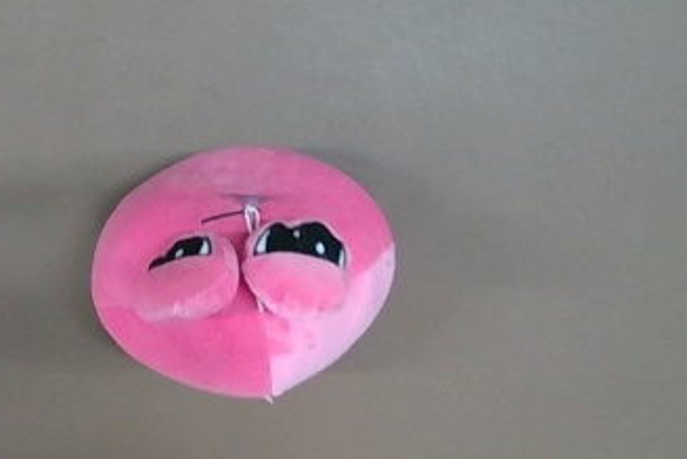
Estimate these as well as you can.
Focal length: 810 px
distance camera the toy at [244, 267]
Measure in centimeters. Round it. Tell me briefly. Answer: Depth: 41 centimetres.
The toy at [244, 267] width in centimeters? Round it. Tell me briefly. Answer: About 17 centimetres across.
